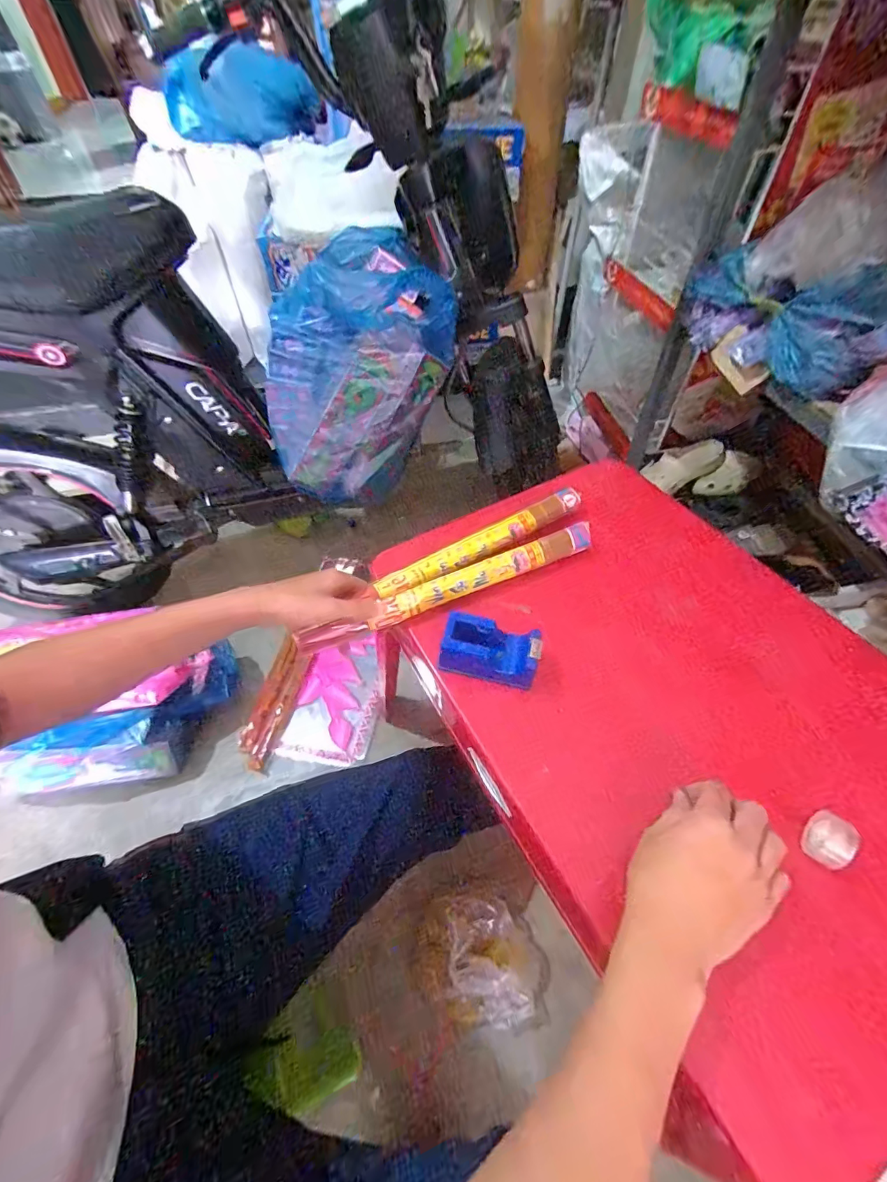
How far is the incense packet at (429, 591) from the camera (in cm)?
54.3
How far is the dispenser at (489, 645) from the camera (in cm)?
48.6
